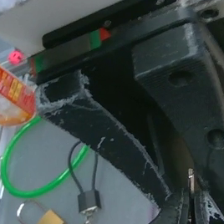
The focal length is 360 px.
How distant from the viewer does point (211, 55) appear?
4.92 inches

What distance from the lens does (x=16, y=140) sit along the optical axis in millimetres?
807

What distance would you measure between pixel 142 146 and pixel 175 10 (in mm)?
53

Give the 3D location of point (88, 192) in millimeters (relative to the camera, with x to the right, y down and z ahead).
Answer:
(-35, 131, 605)

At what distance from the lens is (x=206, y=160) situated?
0.13 meters

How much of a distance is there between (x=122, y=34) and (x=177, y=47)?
1.9cm

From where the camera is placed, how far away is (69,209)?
0.63 m

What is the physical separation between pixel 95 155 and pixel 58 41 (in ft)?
1.72

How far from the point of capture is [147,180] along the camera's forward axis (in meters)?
0.15

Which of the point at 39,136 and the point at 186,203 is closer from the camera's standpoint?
the point at 186,203

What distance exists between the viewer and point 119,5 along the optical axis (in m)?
0.12

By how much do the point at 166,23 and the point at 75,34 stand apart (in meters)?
0.03

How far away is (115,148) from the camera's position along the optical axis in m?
0.14

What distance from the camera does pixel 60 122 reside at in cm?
13.1

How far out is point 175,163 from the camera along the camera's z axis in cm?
14.5

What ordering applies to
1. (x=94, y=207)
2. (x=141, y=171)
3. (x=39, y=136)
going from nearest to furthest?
(x=141, y=171) < (x=94, y=207) < (x=39, y=136)

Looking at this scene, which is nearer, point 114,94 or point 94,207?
point 114,94

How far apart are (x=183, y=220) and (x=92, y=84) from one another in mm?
53

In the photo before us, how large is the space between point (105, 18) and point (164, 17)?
2.0 centimetres

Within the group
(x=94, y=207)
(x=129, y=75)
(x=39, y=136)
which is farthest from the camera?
(x=39, y=136)

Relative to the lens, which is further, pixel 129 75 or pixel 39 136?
pixel 39 136

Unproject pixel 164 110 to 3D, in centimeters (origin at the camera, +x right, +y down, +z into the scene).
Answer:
(1.7, -0.1, 12.1)

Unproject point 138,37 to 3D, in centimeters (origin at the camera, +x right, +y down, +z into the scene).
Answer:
(0.8, -2.3, 11.3)
